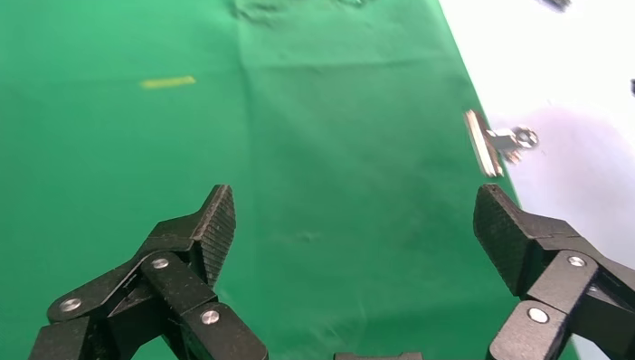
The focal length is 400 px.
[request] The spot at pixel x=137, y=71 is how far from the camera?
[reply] 14.7 in
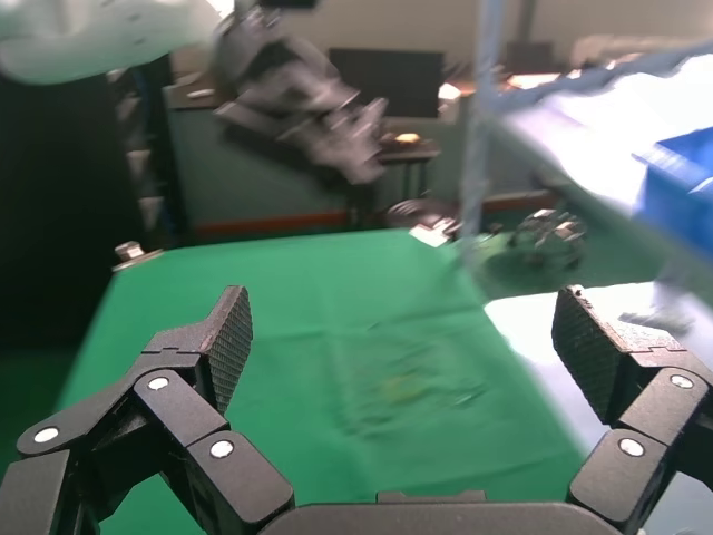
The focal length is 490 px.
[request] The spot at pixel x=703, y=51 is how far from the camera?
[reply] 26.2 in
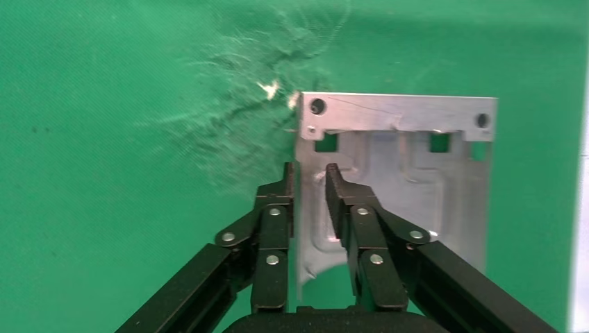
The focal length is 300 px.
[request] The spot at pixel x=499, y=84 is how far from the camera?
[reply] 8.2 in
